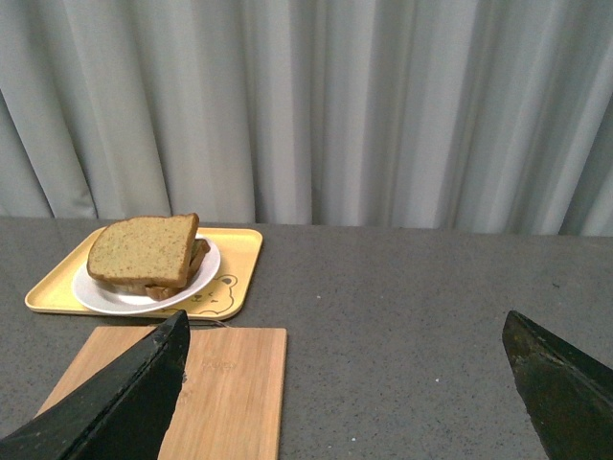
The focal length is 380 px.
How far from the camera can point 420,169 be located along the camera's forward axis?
690 millimetres

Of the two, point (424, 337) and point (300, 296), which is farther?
point (300, 296)

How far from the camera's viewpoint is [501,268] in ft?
2.01

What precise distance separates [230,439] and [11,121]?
0.67m

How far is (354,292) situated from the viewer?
56.0 centimetres

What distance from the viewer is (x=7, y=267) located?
2.047ft

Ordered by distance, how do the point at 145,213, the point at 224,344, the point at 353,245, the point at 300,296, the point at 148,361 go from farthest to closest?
the point at 145,213 > the point at 353,245 > the point at 300,296 > the point at 224,344 > the point at 148,361

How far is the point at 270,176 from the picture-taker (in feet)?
2.33

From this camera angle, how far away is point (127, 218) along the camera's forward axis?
743 millimetres

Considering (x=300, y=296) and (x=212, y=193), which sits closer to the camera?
(x=300, y=296)

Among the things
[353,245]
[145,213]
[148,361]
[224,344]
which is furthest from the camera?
[145,213]

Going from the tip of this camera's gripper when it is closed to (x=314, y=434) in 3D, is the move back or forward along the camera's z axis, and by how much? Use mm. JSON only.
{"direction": "forward", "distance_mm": 270}

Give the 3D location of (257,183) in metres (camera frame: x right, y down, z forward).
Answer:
(-0.095, -0.097, 0.728)

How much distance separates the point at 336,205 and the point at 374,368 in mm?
369

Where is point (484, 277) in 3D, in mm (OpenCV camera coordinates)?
(277, 67, 594)

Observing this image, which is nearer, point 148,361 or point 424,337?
point 148,361

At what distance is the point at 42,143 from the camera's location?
66.5cm

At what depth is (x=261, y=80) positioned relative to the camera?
62.4 cm

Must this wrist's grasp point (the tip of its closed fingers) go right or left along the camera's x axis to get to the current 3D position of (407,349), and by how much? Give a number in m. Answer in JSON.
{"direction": "right", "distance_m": 0.115}

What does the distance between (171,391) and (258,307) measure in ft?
1.48

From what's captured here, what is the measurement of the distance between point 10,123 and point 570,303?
95.1 cm

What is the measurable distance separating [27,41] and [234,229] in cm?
43.4

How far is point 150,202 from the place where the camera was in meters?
0.73

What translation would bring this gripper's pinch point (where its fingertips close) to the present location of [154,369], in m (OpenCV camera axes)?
(-0.040, 0.006, -0.020)

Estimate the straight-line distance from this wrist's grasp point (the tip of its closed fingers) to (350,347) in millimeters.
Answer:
386

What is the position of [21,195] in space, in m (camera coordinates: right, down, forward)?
(-0.557, -0.076, 0.738)

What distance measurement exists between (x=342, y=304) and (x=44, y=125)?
1.936 ft
